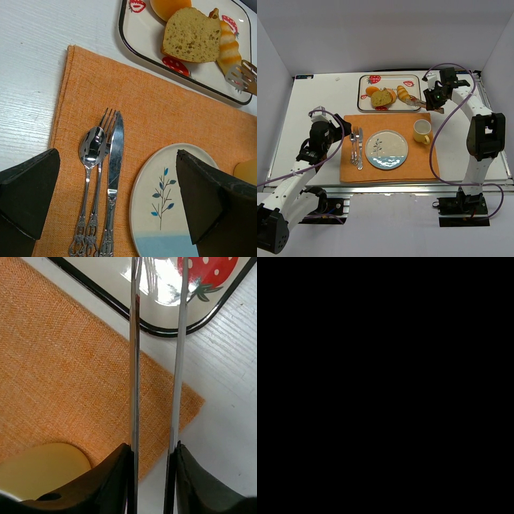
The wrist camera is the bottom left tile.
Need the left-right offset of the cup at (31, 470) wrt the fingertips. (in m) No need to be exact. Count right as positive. -0.09
